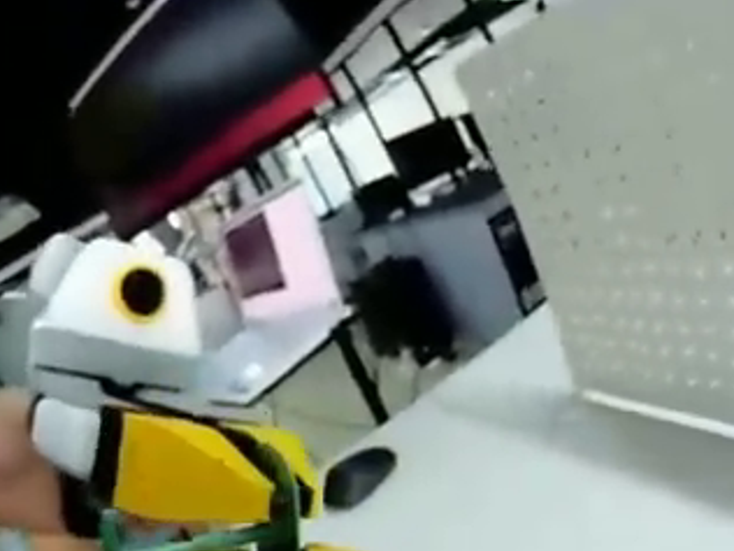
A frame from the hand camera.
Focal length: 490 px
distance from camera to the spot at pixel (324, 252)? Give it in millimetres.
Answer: About 844 millimetres from the camera.
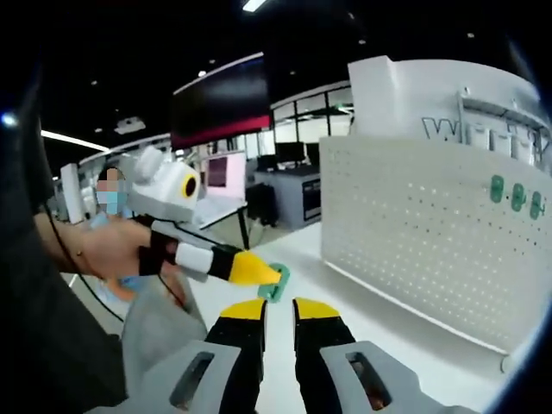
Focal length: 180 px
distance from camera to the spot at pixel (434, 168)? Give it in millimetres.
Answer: About 225 millimetres from the camera.
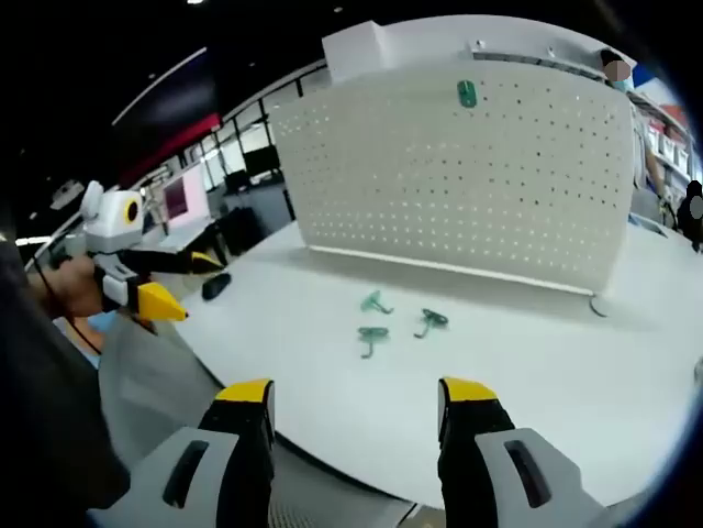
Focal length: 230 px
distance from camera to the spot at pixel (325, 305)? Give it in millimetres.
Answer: About 407 millimetres from the camera.
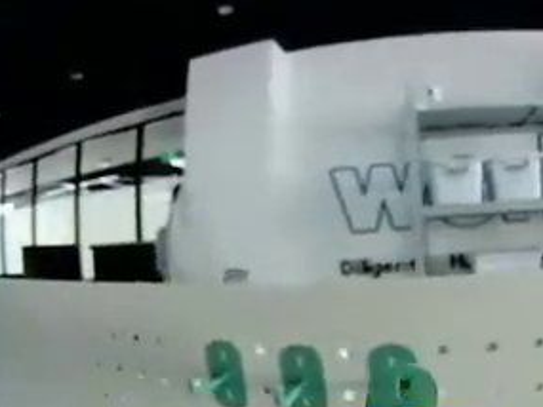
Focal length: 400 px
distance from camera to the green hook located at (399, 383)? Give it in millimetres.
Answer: About 120 millimetres from the camera.
